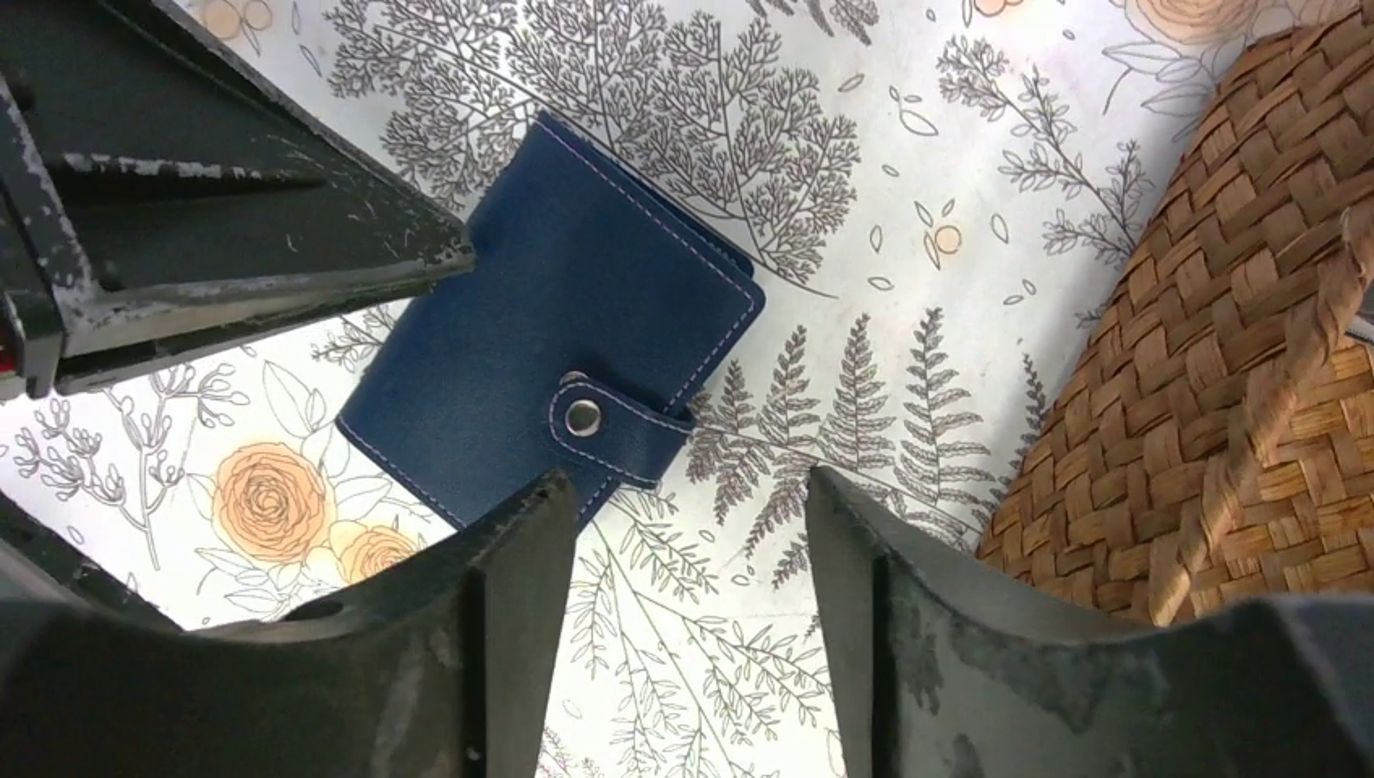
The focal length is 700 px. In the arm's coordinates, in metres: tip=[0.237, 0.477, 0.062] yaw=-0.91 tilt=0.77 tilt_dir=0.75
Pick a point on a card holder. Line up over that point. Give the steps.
Card holder: pixel (537, 373)
Going straight down, the gripper lands at: (708, 440)
Gap right in the picture ≈ -0.045 m
Gap up in the picture ≈ 0.021 m
Picture right, in the arm's axes = (cos(yaw), sin(yaw)) = (cos(-0.91), sin(-0.91)) = (0.614, -0.790)
Picture up, in the arm's axes = (-sin(yaw), cos(yaw)) = (0.790, 0.614)
Move = gap right × picture right + gap up × picture up = -0.045 × (0.614, -0.790) + 0.021 × (0.790, 0.614) = (-0.011, 0.048) m
Target = tip + move = (0.237, 0.477) + (-0.011, 0.048) = (0.226, 0.525) m
Length of the move = √((-0.011)² + 0.048²) = 0.049 m
Lined up before moving (within 0.02 m)? 0.049 ≥ 0.02, so no
